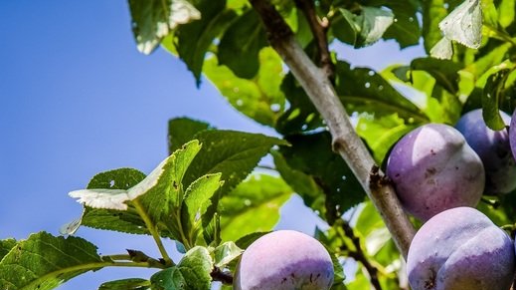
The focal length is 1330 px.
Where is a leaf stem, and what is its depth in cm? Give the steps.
Location: (152, 231)
Edges: (135, 199), (171, 264)
Apparent span = sqrt((171 - 135)^2 + (264 - 199)^2) = 74 px
Physical span ≈ 2.9 cm
Distance = focal length * physical span / apparent span = 1330 * 2.9 / 74 = 52.1 cm
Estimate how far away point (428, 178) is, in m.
0.564
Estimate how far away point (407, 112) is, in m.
0.680
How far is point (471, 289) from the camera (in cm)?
50.6
